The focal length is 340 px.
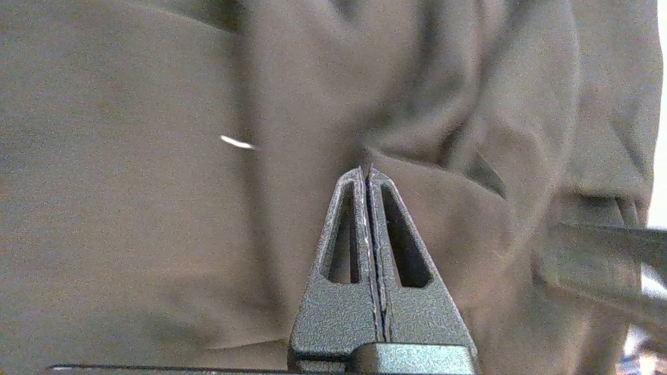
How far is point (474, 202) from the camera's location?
219 millimetres

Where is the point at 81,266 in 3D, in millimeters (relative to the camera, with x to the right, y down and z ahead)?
(-114, 33, 151)

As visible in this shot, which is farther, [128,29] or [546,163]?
[546,163]

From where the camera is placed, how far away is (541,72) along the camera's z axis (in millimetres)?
230

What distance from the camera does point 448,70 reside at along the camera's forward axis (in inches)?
7.94

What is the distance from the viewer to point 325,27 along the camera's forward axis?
17.1 cm

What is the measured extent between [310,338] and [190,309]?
0.127 m

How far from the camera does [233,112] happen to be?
167 millimetres

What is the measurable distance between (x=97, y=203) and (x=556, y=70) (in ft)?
0.952

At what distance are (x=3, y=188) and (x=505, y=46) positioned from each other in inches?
10.75

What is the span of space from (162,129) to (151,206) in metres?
0.037

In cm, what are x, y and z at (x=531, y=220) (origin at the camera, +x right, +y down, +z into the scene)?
(14.6, 2.1, 25.0)

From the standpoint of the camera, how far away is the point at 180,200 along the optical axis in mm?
165

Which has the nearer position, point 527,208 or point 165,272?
point 165,272

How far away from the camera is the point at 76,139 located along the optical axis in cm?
14.2

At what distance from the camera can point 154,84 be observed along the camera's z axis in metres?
0.150

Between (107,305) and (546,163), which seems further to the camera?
(546,163)

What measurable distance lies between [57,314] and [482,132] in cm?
24.7

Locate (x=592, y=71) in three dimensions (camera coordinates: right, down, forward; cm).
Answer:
(20.0, -9.4, 26.0)

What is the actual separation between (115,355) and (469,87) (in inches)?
9.49

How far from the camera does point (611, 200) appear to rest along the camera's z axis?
29.4cm
